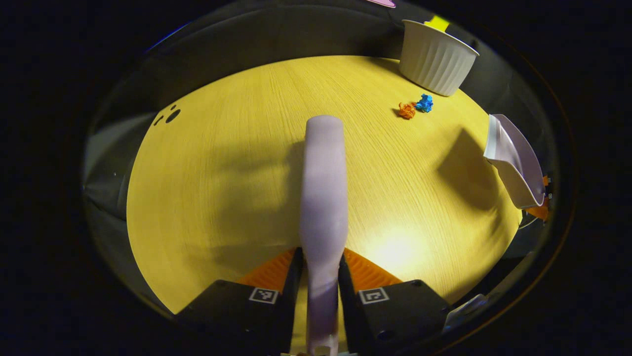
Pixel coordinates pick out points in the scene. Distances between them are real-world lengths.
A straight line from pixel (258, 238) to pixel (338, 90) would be 30.4 centimetres long.
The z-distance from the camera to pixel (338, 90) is 25.5 centimetres.
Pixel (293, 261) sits 11.5 centimetres from the camera.
